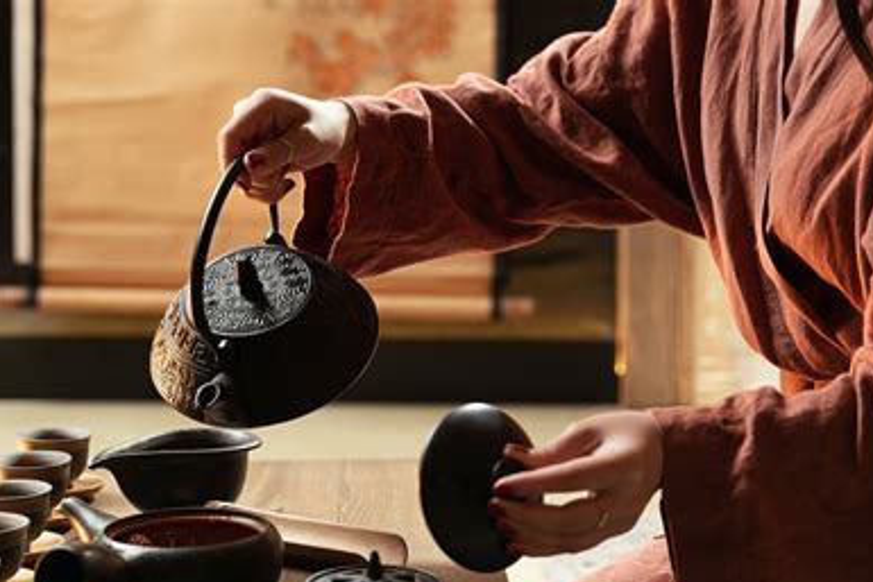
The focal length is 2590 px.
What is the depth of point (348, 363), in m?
1.964
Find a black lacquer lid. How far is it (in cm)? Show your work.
Pixel: (468, 483)
Edges: (463, 565), (472, 404)
Size in pixels = √((472 − 463)² + (565 − 404)²) = 161 px
True size ≈ 10.9 cm
Distance = focal length × true size ÷ size in pixels = 2590 × 10.9 ÷ 161 = 175.3 cm
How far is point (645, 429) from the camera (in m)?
1.760
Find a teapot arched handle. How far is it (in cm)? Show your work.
Pixel: (207, 247)
Edges: (200, 336), (243, 157)
Size in pixels = √((243 − 200)² + (336 − 157)²) = 184 px
True size ≈ 13.6 cm
Distance = focal length × true size ÷ size in pixels = 2590 × 13.6 ÷ 184 = 191.4 cm
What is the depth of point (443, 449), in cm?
175.5
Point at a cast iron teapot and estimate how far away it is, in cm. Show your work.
Pixel: (261, 331)
Edges: (153, 367), (368, 295)
Size in pixels = √((368 − 153)² + (367 − 295)²) = 227 px
True size ≈ 17.1 cm
Distance = focal length × true size ÷ size in pixels = 2590 × 17.1 ÷ 227 = 195.1 cm
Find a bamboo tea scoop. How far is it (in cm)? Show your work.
Pixel: (327, 540)
Edges: (207, 503), (407, 558)
Size in pixels = √((407 − 207)² + (558 − 503)²) = 207 px
True size ≈ 16.3 cm
Distance = focal length × true size ÷ size in pixels = 2590 × 16.3 ÷ 207 = 203.9 cm
